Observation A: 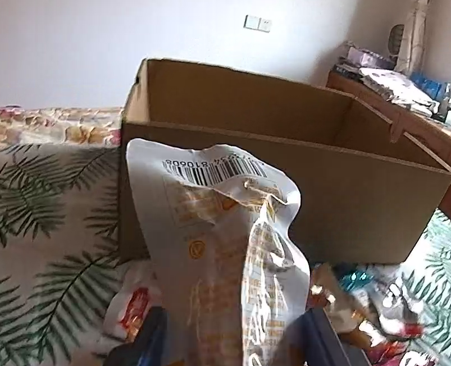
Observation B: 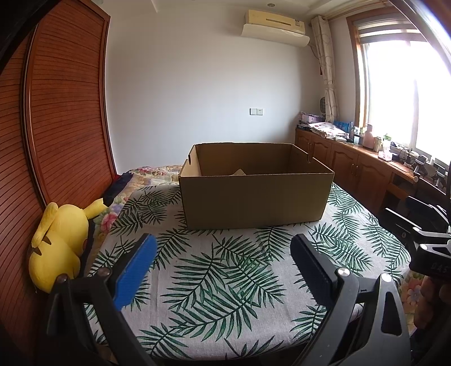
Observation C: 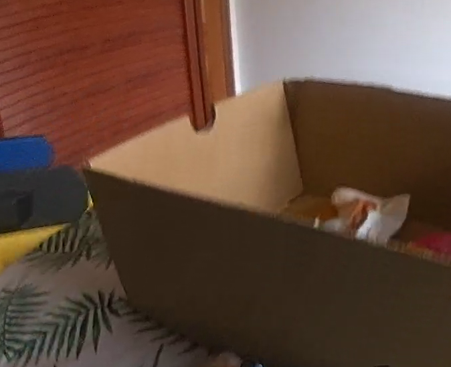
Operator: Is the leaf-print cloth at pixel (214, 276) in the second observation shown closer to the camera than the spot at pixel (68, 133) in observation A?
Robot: yep
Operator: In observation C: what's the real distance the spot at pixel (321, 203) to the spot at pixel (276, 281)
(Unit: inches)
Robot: ~9.9 inches
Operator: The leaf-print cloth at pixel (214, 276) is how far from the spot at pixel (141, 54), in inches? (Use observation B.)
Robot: ~90.8 inches
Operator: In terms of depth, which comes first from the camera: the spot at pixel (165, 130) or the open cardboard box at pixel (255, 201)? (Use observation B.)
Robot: the open cardboard box at pixel (255, 201)
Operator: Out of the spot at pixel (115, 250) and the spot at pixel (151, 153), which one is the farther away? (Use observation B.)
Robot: the spot at pixel (151, 153)
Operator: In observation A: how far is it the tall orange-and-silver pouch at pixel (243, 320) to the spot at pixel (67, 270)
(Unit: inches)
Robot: ~8.2 inches
